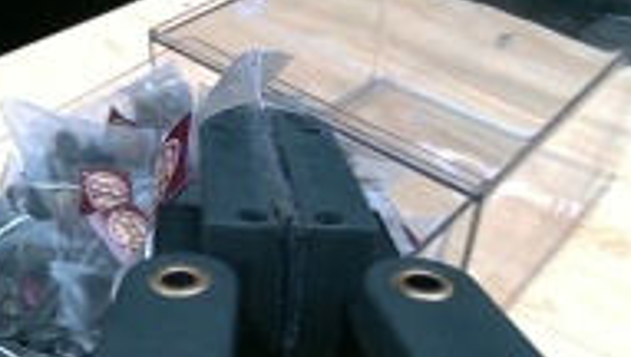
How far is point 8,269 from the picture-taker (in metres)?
0.211

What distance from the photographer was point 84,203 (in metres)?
0.228

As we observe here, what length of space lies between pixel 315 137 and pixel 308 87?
0.315 m

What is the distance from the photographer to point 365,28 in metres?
0.441

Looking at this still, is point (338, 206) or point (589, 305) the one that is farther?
point (589, 305)

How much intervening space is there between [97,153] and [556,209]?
201 millimetres

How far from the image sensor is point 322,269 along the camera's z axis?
8.3 cm

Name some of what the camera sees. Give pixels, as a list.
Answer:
- clear sachet [246, 74]

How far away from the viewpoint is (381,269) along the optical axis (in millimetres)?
80

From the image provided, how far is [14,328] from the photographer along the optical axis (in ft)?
0.714

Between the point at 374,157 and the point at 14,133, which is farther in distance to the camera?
the point at 374,157

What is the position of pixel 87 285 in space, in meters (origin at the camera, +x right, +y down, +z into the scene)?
(-0.069, 0.033, 0.210)

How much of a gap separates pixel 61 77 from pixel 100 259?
0.929ft

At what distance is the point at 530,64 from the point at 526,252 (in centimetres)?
12.5

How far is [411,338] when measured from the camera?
0.224 feet

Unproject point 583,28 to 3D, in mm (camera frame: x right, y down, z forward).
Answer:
(129, -74, 375)

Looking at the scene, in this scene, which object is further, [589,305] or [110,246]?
[589,305]

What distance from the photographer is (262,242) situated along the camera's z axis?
3.26 inches
